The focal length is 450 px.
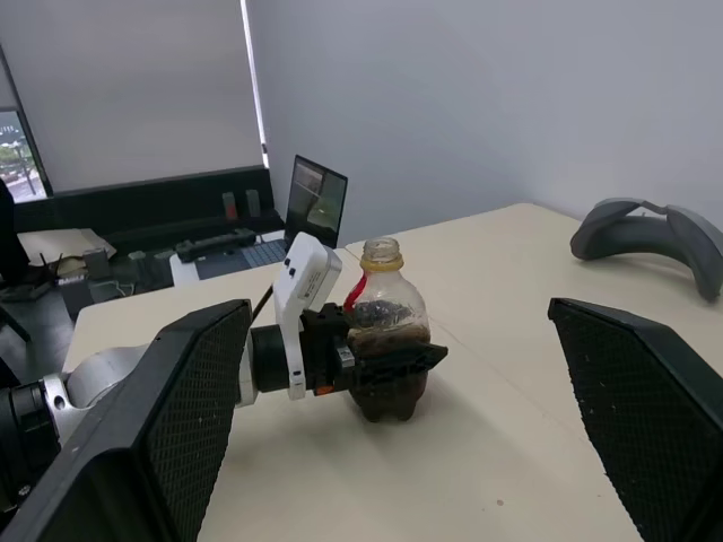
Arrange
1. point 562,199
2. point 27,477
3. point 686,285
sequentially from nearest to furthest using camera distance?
point 27,477 < point 686,285 < point 562,199

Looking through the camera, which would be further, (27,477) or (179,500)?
(27,477)

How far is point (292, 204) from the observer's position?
105.8cm

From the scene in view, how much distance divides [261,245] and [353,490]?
2.435 ft

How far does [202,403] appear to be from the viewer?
7.4cm

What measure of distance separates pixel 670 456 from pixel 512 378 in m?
0.359

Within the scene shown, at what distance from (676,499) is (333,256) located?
0.840 ft

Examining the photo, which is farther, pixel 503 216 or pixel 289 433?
pixel 503 216

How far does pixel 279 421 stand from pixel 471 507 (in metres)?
0.161

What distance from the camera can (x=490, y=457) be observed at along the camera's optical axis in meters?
0.326

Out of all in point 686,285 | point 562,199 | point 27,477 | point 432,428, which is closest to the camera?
point 27,477

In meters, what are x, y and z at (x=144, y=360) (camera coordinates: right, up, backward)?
(-0.034, -0.014, -0.069)

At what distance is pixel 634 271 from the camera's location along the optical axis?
58.2 cm

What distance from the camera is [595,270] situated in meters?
0.593

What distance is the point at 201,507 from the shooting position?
0.236 ft

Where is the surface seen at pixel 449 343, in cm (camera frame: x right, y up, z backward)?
(9.1, -7.2, -46.2)

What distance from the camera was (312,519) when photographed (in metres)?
0.288

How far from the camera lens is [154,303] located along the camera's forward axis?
1.937 feet

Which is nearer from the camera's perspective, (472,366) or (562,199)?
(472,366)

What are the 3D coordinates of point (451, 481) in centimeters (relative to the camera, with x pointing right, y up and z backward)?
(6.3, -14.5, -31.0)

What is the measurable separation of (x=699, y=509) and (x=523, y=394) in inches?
13.61

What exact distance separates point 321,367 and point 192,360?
0.864ft

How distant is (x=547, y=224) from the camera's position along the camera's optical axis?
76.4cm
